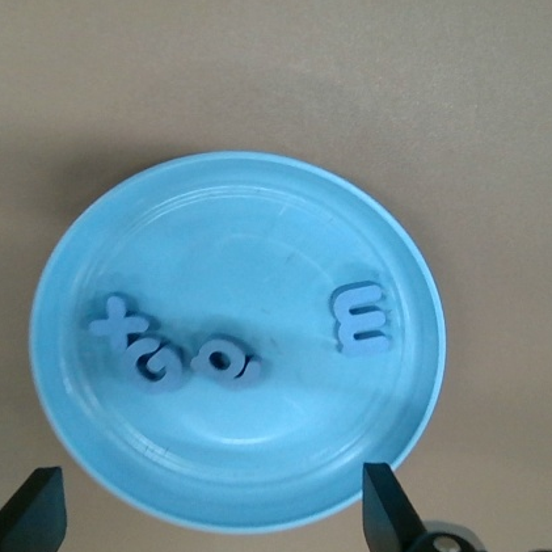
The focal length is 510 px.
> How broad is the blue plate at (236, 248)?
19.5 centimetres
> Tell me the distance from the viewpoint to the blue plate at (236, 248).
24.5 centimetres
